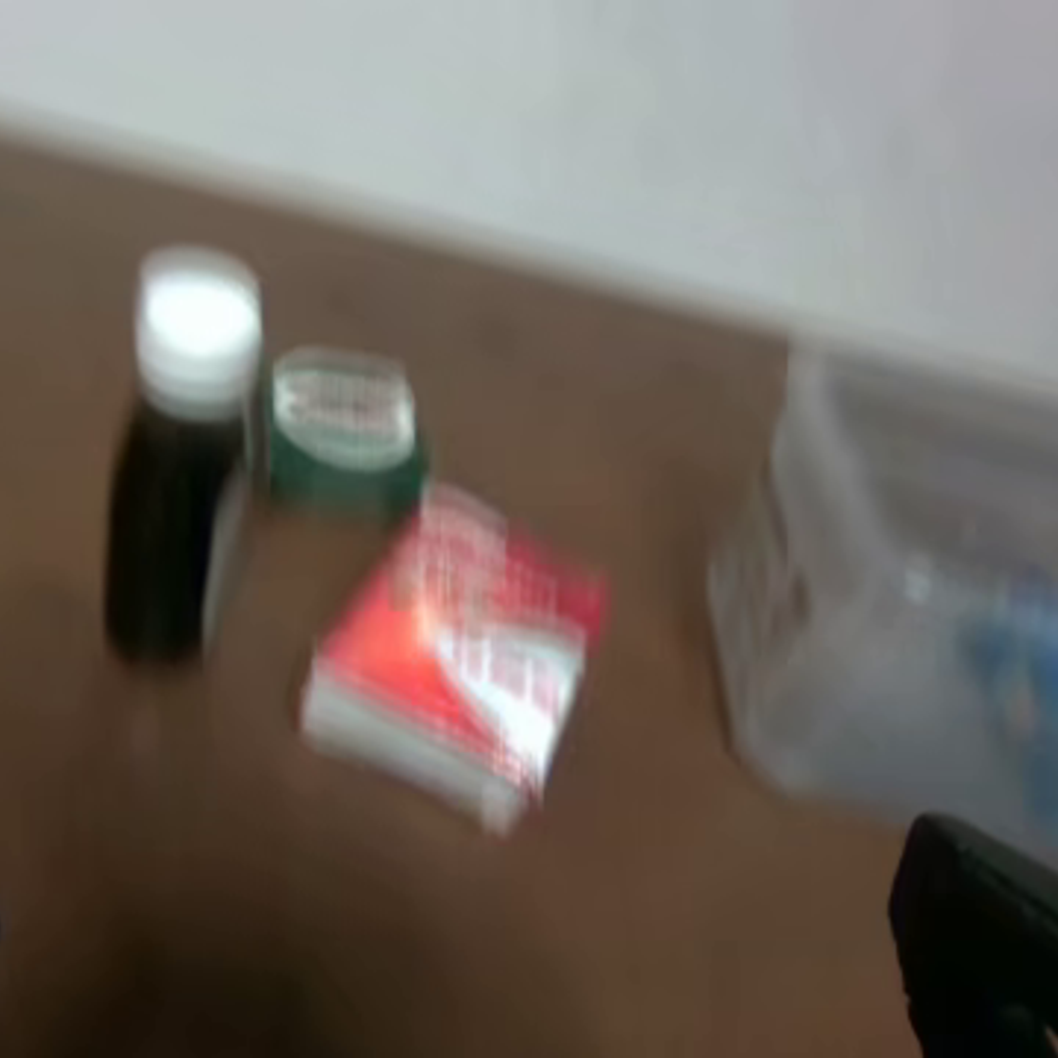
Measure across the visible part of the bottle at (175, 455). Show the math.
Real size: about 3.1 cm
Endpoints: (124, 448), (246, 465)
Size in pixels = sqrt((246 - 124)^2 + (465 - 448)^2) = 123 px
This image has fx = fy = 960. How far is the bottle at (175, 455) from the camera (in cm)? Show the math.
Depth = focal length * real size / size in pixels = 960 * 3.1 / 123 = 24.2 cm
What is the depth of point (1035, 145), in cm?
53.6
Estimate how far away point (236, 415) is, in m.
0.242
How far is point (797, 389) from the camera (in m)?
0.318
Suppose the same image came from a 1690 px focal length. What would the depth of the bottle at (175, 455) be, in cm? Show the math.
Depth = focal length * real size / size in pixels = 1690 * 3.1 / 123 = 42.6 cm
